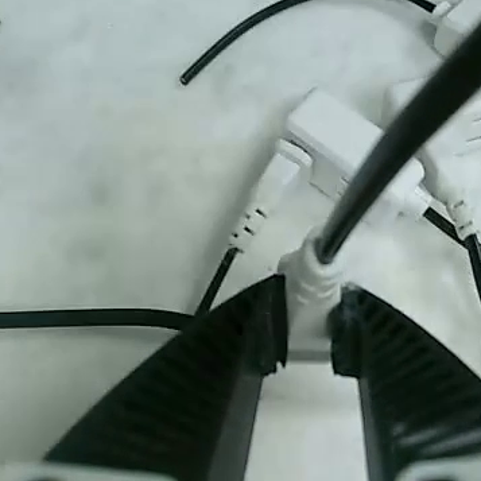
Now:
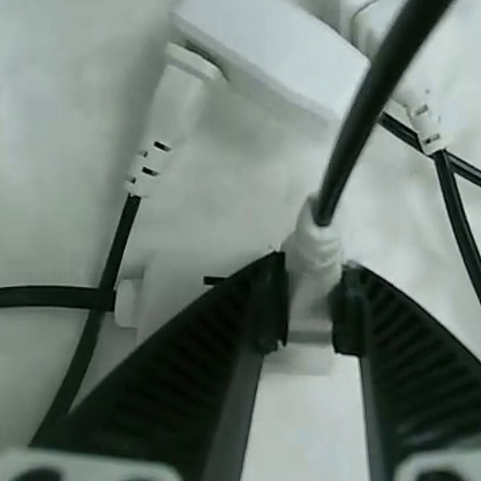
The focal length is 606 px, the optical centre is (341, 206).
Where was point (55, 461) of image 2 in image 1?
on the gripper
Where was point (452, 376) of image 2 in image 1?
on the gripper
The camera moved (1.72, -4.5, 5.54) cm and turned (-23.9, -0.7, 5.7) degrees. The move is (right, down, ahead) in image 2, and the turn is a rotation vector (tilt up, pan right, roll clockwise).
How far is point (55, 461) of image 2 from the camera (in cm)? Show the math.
In image 1: it moves with the camera, so can't triangulate
Depth by eye ≈ 7.8 cm
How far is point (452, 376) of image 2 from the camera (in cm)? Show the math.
In image 1: it moves with the camera, so can't triangulate
Depth by eye ≈ 10.1 cm
